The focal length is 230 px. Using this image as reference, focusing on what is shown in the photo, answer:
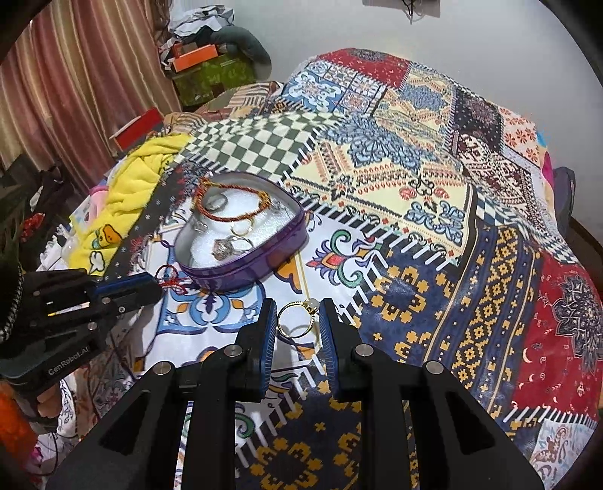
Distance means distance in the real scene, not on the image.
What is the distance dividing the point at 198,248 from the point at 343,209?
0.397 ft

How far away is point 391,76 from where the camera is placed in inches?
17.49

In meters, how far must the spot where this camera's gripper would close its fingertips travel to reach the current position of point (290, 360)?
0.036

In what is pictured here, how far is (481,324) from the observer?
0.128 m

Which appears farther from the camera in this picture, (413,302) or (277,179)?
(277,179)

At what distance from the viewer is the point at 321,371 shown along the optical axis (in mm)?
131

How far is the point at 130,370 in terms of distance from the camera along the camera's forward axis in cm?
12.7

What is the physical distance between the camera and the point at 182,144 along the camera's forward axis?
0.424 metres

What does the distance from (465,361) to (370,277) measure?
10.3 centimetres

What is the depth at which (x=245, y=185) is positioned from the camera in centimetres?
19.7

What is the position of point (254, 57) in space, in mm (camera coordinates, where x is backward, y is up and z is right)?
(-1195, 1334, -274)

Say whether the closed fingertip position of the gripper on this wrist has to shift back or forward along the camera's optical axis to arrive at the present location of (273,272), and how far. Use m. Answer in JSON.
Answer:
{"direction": "forward", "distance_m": 0.047}

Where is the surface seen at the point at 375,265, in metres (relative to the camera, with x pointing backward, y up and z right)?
(-0.167, -0.012, 0.061)

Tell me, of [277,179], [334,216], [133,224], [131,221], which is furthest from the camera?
[131,221]

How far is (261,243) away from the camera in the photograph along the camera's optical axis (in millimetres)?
151

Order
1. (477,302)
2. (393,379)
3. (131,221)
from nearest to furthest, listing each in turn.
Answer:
1. (393,379)
2. (477,302)
3. (131,221)

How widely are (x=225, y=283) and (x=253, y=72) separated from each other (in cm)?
179.7

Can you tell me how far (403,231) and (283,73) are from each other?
1697 mm

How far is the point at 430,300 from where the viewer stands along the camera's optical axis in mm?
145

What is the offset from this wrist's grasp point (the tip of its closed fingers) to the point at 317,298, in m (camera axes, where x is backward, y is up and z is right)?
(-0.031, 0.002, 0.015)

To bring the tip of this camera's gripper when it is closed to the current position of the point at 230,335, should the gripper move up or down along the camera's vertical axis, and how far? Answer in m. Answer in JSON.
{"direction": "down", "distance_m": 0.023}

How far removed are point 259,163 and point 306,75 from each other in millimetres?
385

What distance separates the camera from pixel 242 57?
1.177m

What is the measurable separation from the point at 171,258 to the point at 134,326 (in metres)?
0.070

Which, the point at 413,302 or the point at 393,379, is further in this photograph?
the point at 413,302

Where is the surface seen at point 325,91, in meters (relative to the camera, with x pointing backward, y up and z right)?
(-0.444, 0.364, 0.072)

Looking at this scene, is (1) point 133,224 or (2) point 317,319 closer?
(2) point 317,319
